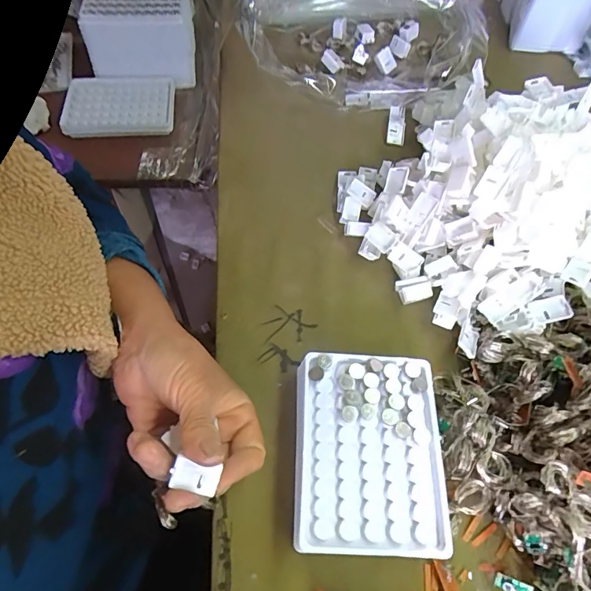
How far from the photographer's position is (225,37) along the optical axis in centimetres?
59.9

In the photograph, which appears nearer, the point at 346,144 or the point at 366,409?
the point at 366,409

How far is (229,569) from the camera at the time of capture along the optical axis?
28.5cm

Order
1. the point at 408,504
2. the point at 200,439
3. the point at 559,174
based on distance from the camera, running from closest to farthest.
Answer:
the point at 200,439
the point at 408,504
the point at 559,174

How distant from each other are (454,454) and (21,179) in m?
0.331

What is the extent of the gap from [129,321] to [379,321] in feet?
0.675

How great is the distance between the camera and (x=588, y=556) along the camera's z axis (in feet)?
0.863

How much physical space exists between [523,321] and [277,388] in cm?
20.2

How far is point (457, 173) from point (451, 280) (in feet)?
0.305

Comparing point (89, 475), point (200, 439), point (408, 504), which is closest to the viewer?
point (200, 439)

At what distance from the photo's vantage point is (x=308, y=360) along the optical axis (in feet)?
1.078

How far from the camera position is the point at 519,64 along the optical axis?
64.5 cm

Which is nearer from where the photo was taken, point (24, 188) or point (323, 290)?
point (24, 188)

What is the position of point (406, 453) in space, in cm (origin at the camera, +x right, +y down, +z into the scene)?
(7.6, 10.8, 30.2)

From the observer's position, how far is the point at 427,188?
39.1cm

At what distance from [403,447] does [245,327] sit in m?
0.156

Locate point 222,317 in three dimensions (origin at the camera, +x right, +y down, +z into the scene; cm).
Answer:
(-6.3, 1.8, 37.8)

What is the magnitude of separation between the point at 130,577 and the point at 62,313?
253 millimetres

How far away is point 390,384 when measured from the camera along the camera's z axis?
0.321m

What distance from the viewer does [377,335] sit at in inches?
15.05

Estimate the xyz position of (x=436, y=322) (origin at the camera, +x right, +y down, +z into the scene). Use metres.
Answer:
(0.118, 0.023, 0.371)

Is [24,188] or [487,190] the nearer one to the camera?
[24,188]

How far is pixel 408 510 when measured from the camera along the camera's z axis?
0.284 metres
